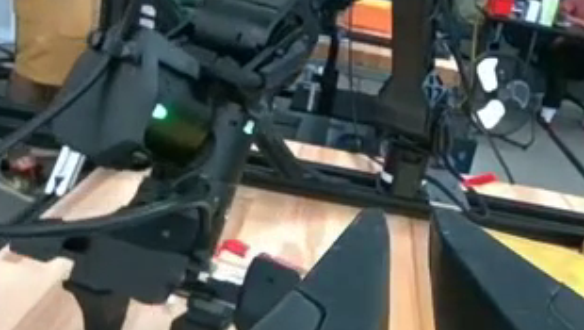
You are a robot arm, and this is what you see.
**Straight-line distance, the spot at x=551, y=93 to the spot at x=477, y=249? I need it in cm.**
488.6

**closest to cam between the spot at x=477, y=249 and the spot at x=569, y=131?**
spot at x=477, y=249

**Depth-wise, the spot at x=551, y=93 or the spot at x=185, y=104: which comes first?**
spot at x=185, y=104

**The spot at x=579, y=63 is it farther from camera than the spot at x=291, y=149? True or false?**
True.

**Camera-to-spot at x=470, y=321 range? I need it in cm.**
8.2

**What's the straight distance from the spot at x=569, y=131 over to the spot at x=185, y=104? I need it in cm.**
453.2

